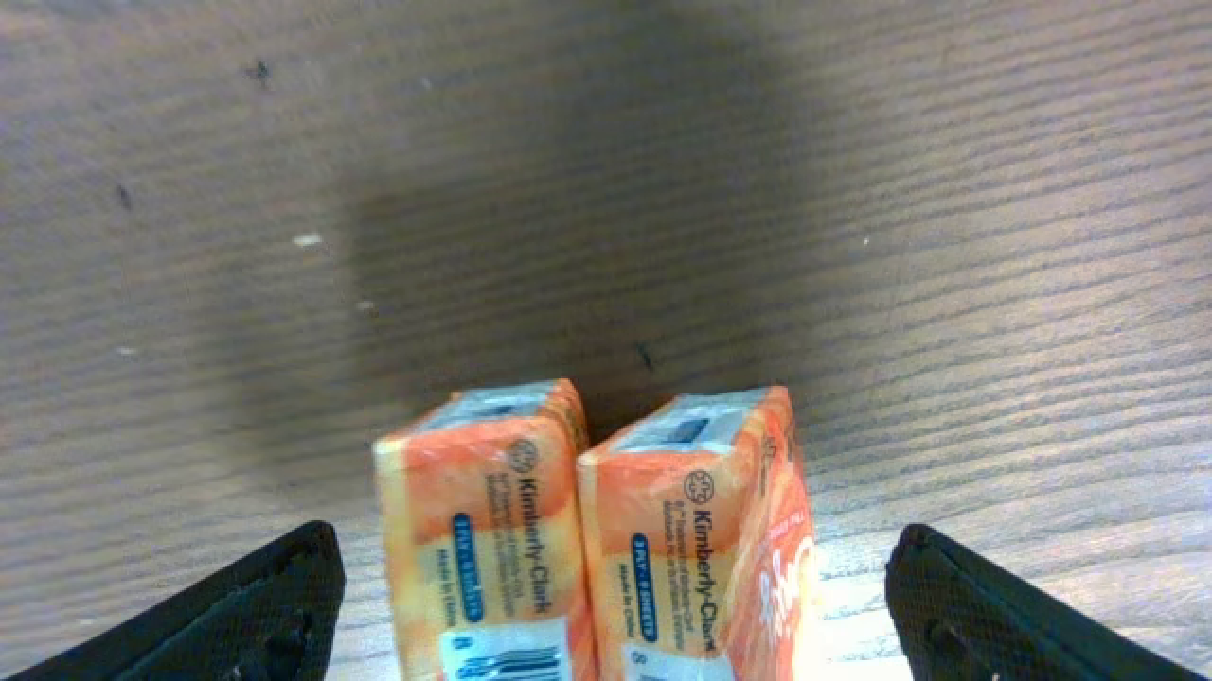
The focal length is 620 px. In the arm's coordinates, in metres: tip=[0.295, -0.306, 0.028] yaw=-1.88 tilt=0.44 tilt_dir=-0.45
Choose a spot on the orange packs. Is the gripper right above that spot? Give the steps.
Orange packs: at (692, 511)
Going straight down, the gripper lands at: (603, 558)
Offset right in the picture ≈ 0.010 m
Offset up in the picture ≈ 0.013 m
Picture right, in the arm's axes = (cos(yaw), sin(yaw)) = (cos(-1.88), sin(-1.88)) = (-0.304, -0.953)
Picture up, in the arm's axes = (-sin(yaw), cos(yaw)) = (0.953, -0.304)
Move = offset right × picture right + offset up × picture up = 0.010 × (-0.304, -0.953) + 0.013 × (0.953, -0.304) = (0.009, -0.013) m
Target = tip + move = (0.295, -0.306) + (0.009, -0.013) = (0.304, -0.319) m
Distance to move = √(0.009² + (-0.013)²) = 0.016 m
Lined up (within 0.02 m)? 0.016 < 0.02, so yes
